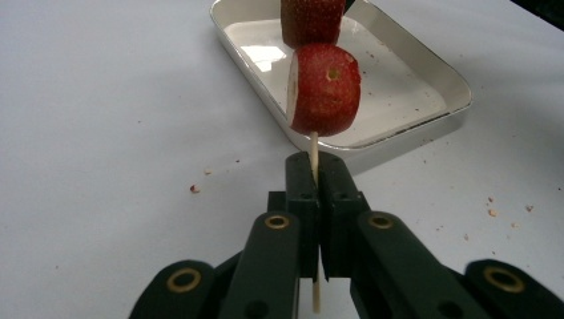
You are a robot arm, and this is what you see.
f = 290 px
<question>What margin of depth does the surface at (303, 141) have over the surface at (40, 259)?</question>
<answer>approx. 1.7 inches</answer>
<question>What's the distance from my viewpoint to the thin wooden skewer? (Use "N/A" if it's out of view.)</question>
<answer>approx. 3.7 inches</answer>
<question>How far is the surface at (97, 103) from me, looking through this camera?</question>
<answer>approx. 5.8 inches</answer>
<question>Point to a white tray. (Use "N/A" if it's out of view.)</question>
<answer>(413, 83)</answer>
